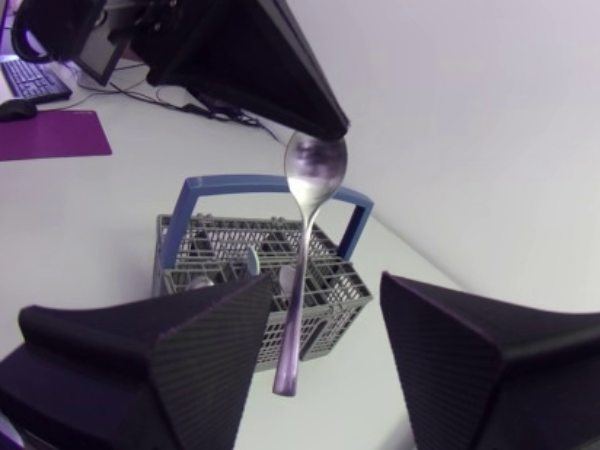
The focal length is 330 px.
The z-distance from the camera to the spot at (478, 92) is 24.1in.
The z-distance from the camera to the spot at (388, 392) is 15.8in.
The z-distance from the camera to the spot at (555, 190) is 21.0in.
